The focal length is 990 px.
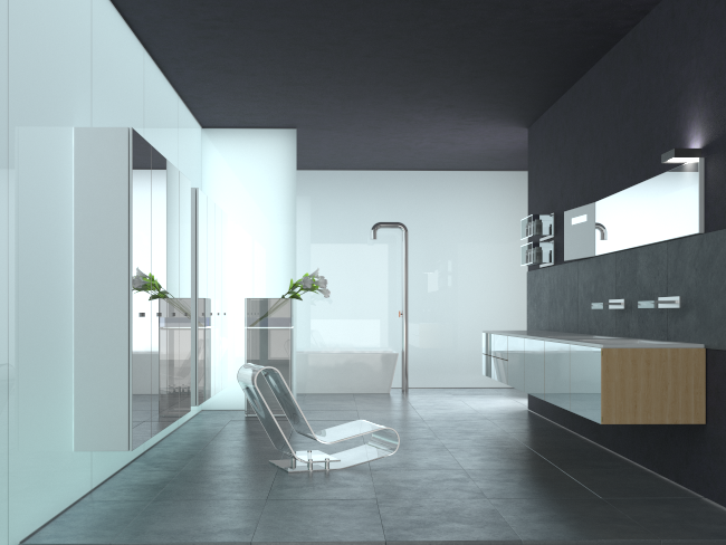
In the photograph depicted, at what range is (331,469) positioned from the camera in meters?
8.11

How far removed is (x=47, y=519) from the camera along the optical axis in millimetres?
6089

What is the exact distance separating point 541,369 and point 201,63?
4480 millimetres

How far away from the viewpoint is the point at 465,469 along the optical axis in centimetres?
818

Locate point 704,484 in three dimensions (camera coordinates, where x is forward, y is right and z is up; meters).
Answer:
(6.91, 2.40, -1.49)

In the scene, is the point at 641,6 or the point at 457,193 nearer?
the point at 641,6

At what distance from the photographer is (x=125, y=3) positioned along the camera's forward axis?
8056 millimetres

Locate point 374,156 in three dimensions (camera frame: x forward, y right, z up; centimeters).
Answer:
(1584, 19, 183)

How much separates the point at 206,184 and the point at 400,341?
5.27 metres

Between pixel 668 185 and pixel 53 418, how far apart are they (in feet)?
15.7

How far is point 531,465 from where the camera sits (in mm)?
8415

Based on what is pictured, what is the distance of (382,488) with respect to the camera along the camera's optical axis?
7285 millimetres

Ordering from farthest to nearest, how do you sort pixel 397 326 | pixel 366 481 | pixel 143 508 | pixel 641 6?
pixel 397 326
pixel 641 6
pixel 366 481
pixel 143 508

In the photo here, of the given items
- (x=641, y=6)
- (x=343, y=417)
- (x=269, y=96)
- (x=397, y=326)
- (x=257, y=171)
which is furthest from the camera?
(x=397, y=326)

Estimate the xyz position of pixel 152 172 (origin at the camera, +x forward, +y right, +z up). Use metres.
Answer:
(7.55, -1.60, 0.76)

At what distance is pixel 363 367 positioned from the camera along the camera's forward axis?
52.1 feet

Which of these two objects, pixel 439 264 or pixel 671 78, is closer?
pixel 671 78

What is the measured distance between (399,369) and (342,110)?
6.17 metres

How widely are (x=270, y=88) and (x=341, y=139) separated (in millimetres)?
3245

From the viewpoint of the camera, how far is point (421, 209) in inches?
678

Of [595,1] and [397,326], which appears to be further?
[397,326]

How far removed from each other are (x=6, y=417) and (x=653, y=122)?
217 inches

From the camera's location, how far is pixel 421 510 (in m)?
6.46
